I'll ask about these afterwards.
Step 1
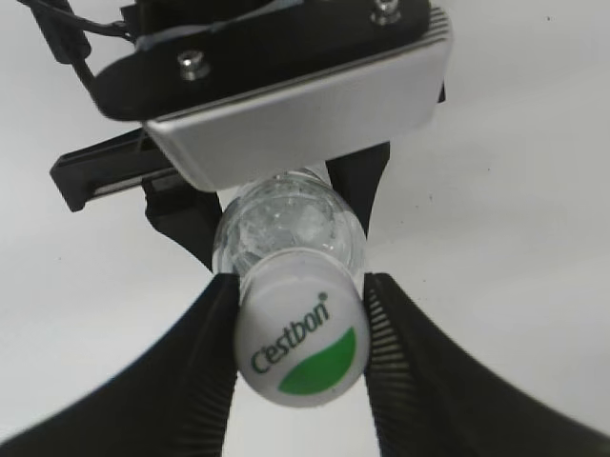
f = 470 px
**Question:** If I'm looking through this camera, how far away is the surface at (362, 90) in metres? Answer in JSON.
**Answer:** {"estimate_m": 0.097}

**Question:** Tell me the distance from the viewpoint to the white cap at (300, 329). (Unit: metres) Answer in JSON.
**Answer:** {"estimate_m": 0.096}

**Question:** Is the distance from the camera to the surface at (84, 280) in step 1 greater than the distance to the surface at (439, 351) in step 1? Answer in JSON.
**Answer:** {"estimate": true}

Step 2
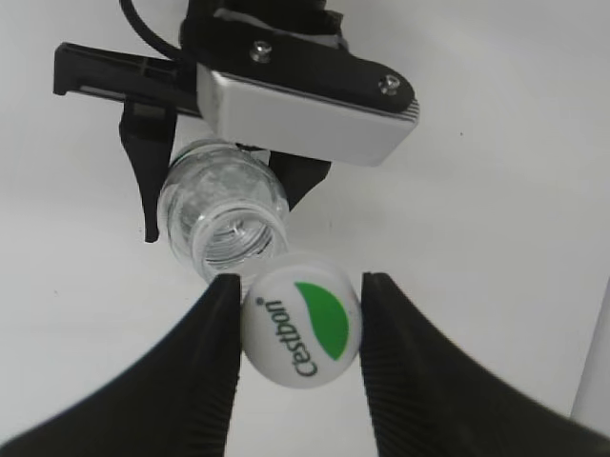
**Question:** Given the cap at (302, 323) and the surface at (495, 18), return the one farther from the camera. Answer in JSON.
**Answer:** {"estimate": "surface at (495, 18)"}

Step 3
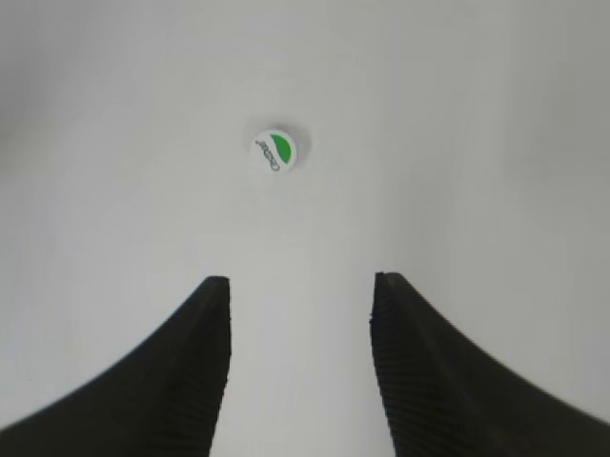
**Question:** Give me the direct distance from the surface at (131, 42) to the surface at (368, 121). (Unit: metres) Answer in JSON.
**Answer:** {"estimate_m": 0.156}

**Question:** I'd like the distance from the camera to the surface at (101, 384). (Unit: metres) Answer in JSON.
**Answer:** {"estimate_m": 0.073}

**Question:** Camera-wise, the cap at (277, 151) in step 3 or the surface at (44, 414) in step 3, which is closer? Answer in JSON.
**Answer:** {"estimate": "surface at (44, 414) in step 3"}

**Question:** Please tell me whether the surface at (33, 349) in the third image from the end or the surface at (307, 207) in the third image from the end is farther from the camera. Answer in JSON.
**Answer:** {"estimate": "surface at (33, 349) in the third image from the end"}

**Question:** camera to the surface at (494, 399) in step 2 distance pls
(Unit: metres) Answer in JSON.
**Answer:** {"estimate_m": 0.069}

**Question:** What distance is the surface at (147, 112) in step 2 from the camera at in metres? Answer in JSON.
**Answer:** {"estimate_m": 0.211}

